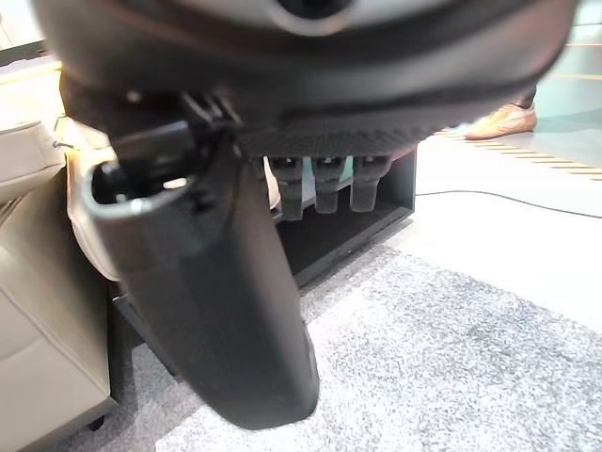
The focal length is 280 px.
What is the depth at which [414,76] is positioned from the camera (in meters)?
0.050

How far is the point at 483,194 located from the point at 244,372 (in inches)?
36.24

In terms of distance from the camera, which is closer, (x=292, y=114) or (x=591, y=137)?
(x=292, y=114)

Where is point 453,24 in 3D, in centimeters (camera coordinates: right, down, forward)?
(2.4, -3.2, 4.4)

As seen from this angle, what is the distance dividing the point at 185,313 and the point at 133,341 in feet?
2.186

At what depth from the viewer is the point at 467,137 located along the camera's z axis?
113.8 centimetres

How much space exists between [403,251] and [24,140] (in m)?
0.679

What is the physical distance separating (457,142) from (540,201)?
48.9 cm

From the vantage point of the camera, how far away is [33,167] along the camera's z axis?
1.158 ft

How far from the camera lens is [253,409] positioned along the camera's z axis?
86 mm

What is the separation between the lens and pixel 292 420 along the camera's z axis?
0.321ft

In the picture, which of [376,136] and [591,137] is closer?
[376,136]

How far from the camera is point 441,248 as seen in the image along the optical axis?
65.4cm

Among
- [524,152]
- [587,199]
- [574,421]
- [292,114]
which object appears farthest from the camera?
[524,152]

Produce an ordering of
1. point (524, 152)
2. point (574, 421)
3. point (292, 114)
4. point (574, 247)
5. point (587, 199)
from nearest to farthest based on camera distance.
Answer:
point (292, 114)
point (574, 421)
point (574, 247)
point (587, 199)
point (524, 152)

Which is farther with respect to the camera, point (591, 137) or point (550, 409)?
point (591, 137)

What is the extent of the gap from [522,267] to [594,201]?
0.347 m

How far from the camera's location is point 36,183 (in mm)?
363

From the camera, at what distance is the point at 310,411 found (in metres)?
0.100

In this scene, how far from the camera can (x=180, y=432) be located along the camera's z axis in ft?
1.407

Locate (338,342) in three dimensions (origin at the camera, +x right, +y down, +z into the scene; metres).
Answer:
(0.070, 0.192, 0.499)

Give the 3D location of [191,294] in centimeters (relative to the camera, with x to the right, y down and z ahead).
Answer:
(-2.3, 1.3, 6.2)

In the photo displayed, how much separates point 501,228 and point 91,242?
0.813 meters
